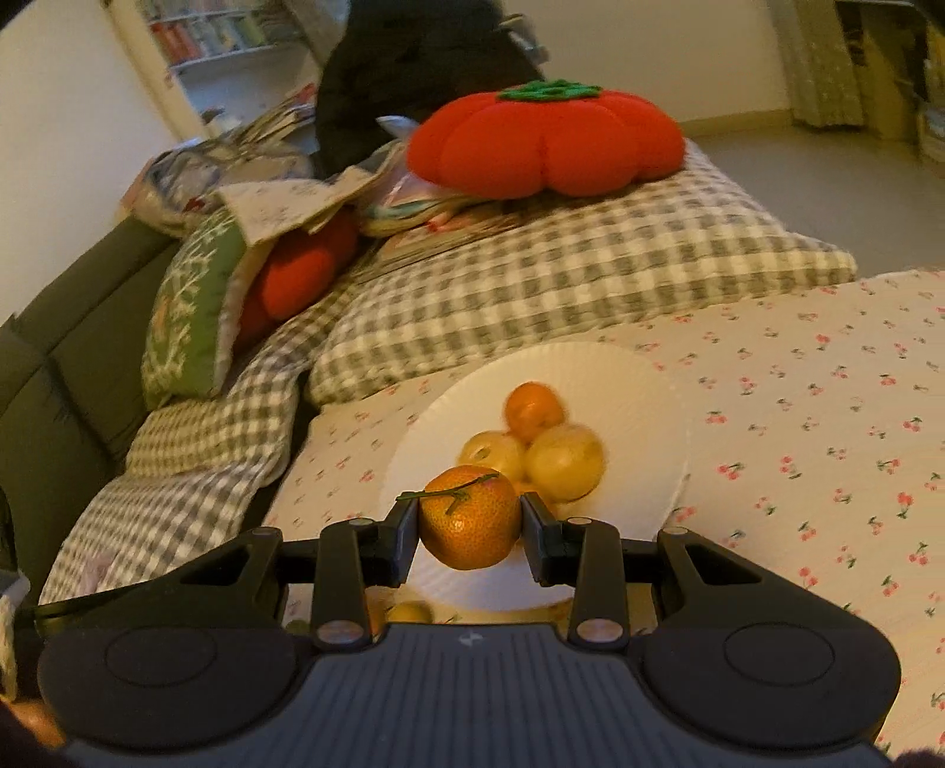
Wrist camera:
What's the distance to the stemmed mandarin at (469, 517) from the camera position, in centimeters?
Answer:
12.7 cm
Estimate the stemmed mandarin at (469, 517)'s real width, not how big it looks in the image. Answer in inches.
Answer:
1.3 in
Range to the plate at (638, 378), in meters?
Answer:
0.280 m
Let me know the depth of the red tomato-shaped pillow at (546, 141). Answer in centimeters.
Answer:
40.8 cm
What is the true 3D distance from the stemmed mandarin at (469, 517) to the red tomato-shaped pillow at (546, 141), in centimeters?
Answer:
42.8 cm
